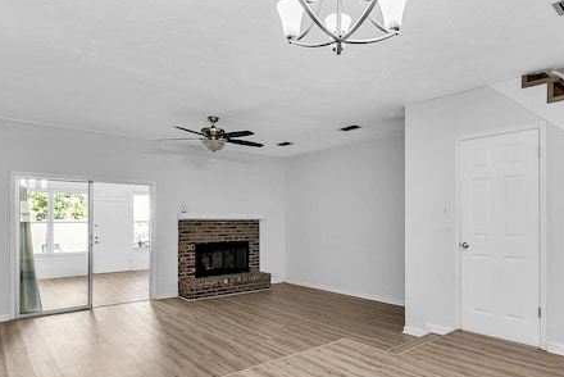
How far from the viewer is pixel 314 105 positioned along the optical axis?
4.64 metres

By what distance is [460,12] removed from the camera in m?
2.47

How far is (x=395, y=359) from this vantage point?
310 cm

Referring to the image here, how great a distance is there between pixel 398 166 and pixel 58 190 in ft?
20.4

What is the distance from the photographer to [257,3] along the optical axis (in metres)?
2.49

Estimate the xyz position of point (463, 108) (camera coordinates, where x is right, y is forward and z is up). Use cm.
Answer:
(197, 391, 86)

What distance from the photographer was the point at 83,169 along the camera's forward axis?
20.0 feet

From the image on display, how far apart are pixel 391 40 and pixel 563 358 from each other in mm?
3104

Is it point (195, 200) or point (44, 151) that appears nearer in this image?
point (44, 151)

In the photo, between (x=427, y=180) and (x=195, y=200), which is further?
(x=195, y=200)

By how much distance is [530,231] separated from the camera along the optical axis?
131 inches

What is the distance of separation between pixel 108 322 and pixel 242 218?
3.15m

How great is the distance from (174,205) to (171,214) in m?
0.18

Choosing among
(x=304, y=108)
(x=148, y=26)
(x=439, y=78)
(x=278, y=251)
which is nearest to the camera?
(x=148, y=26)

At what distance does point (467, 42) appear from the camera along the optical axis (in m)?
2.88

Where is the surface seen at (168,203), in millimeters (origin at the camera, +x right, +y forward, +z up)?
(-1978, 6848, -287)

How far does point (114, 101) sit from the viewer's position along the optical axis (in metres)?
4.67

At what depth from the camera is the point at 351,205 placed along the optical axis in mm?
6770

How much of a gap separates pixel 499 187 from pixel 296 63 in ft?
7.72

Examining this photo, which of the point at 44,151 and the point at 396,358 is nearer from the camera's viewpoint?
the point at 396,358

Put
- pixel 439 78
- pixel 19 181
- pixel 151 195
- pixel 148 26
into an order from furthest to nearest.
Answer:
pixel 151 195, pixel 19 181, pixel 439 78, pixel 148 26

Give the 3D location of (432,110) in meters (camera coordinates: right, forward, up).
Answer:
(1.74, 4.20, 0.89)

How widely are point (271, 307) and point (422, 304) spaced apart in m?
2.53
